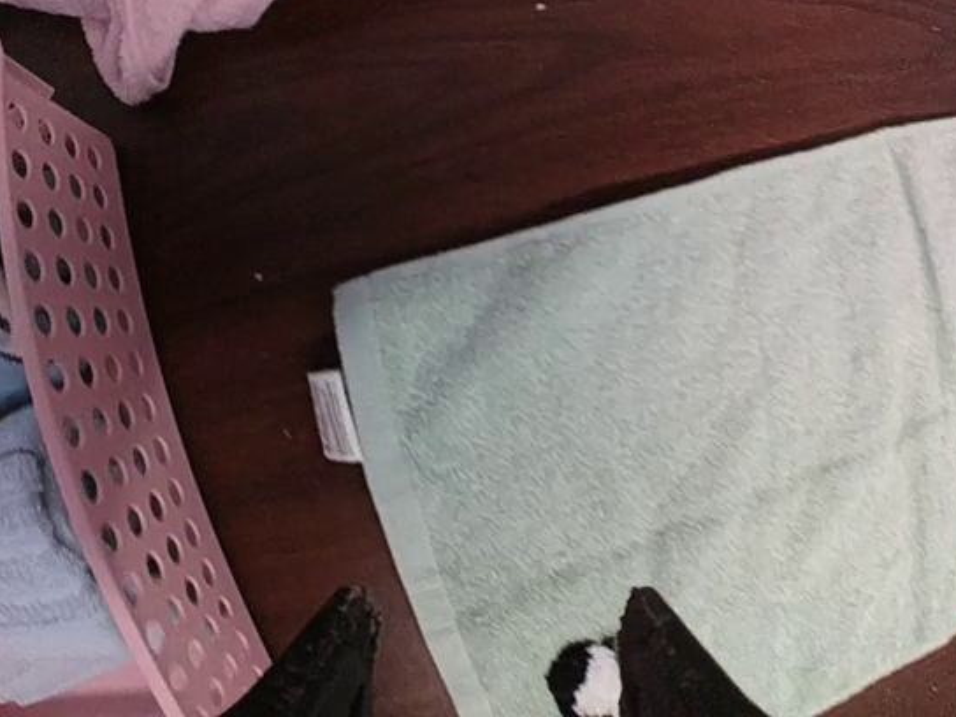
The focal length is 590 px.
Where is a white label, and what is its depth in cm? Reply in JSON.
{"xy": [327, 383], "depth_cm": 19.6}
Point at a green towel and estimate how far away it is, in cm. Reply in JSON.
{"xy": [742, 392], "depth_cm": 20.8}
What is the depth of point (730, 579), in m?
0.207
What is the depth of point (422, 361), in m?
0.200
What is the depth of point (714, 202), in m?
0.206
